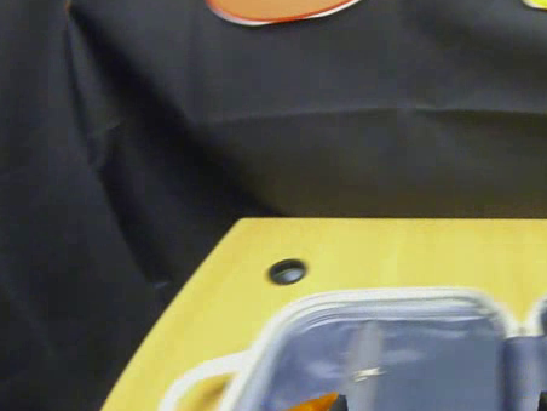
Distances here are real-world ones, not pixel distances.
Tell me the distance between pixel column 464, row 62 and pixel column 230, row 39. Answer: 32.1 cm
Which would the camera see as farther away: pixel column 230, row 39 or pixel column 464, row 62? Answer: pixel column 230, row 39
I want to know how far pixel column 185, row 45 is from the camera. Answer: 53.1 cm
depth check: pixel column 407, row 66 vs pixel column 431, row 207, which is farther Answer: pixel column 431, row 207
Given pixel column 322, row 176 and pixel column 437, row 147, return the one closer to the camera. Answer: pixel column 437, row 147
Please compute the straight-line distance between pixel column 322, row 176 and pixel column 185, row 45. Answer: 31.4 cm
